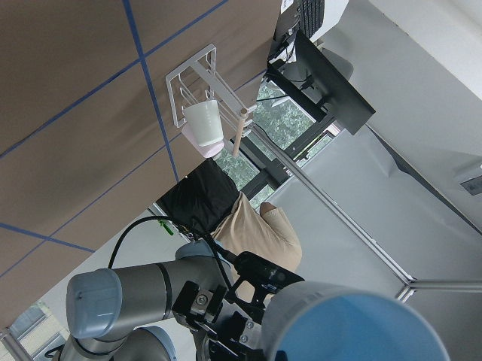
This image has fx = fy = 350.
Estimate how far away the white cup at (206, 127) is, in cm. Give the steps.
True size ≈ 8.6 cm
Edge pixels: (198, 103), (212, 143)
Size in the image = √((212 - 198)² + (143 - 103)²) = 42 px
Depth = focal length × true size / size in the image = 350 × 8.6 / 42 = 71.7 cm
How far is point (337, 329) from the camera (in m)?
0.261
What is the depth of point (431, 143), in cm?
257.2
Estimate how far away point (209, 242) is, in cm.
48.5
